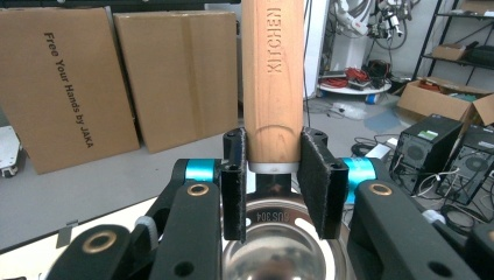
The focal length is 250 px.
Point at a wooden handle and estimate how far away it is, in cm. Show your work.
Pixel: (272, 75)
Edge pixels: (244, 90), (302, 90)
Size in the image = 302 − 244 = 58 px
Real size ≈ 2.4 cm
Depth = focal length × real size ÷ size in the image = 250 × 2.4 ÷ 58 = 10.3 cm
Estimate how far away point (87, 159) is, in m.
1.66
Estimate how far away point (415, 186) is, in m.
1.41
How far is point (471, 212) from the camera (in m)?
1.32
